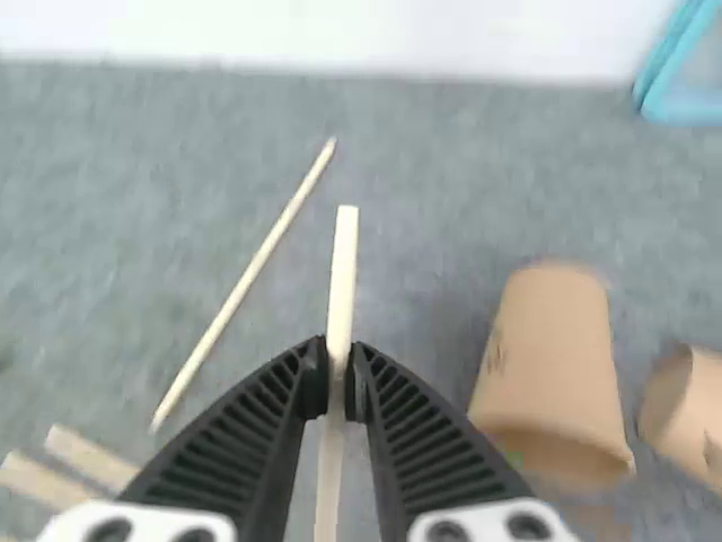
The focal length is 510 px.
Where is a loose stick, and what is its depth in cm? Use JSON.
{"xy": [247, 282], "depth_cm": 29.6}
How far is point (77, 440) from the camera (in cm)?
24.6
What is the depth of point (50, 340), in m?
0.27
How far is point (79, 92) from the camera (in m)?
0.35
